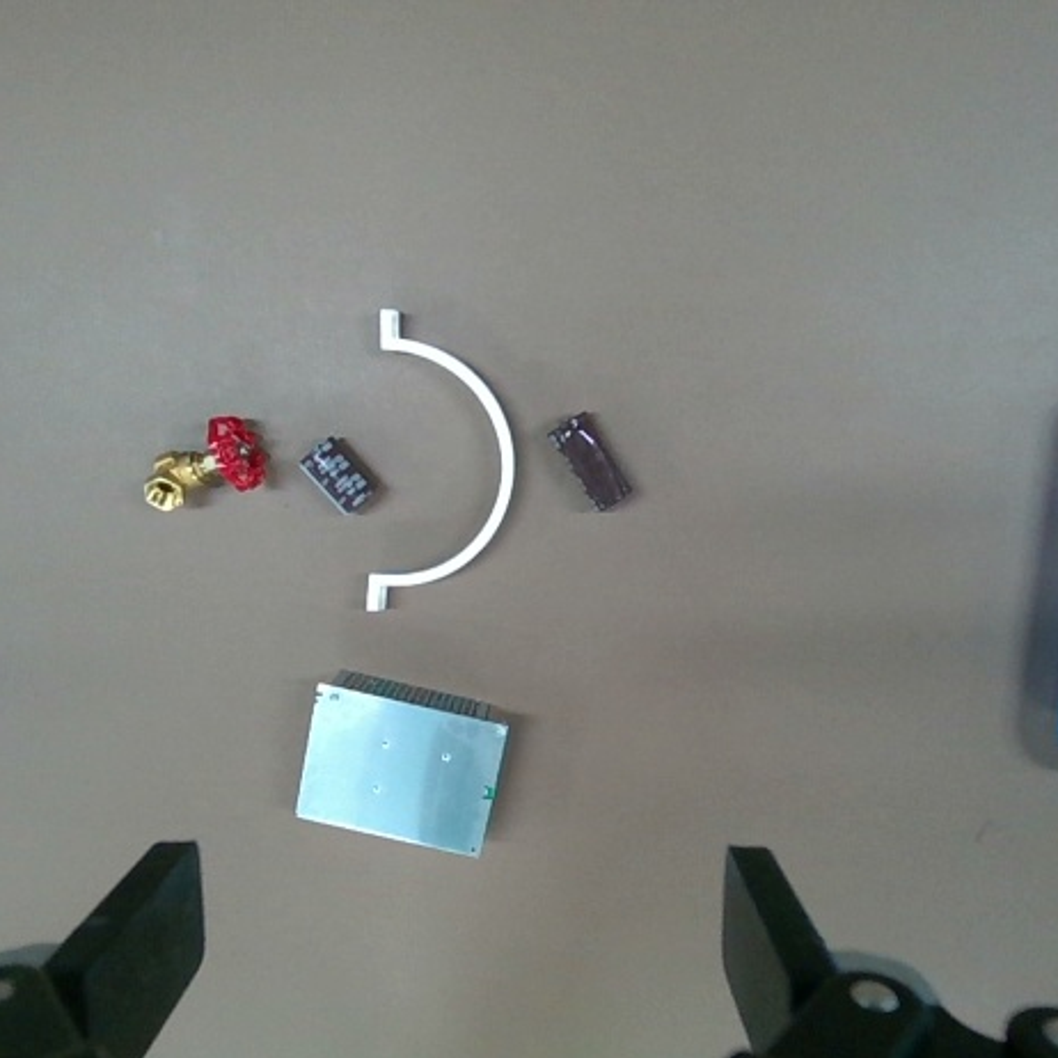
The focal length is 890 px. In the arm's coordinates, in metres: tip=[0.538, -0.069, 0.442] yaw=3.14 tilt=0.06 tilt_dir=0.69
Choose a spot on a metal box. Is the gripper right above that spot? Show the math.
Metal box: pixel (401, 766)
Going straight down, the gripper lands at: (532, 568)
Offset right in the image ≈ -0.090 m
Offset up in the image ≈ -0.128 m
Image right, in the arm's axes = (cos(yaw), sin(yaw)) = (cos(3.14), sin(3.14)) = (-1.000, 0.002)
Image up, in the arm's axes = (-sin(yaw), cos(yaw)) = (-0.002, -1.000)
Move = offset right · image right + offset up · image up = -0.090 · (-1.000, 0.002) + (-0.128) · (-0.002, -1.000) = (0.090, 0.128) m
New position = tip + move = (0.538, -0.069) + (0.090, 0.128) = (0.628, 0.059) m
Length of the move = √(0.090² + 0.128²) = 0.156 m
Lined up (within 0.02 m)? 0.156 ≥ 0.02, so no
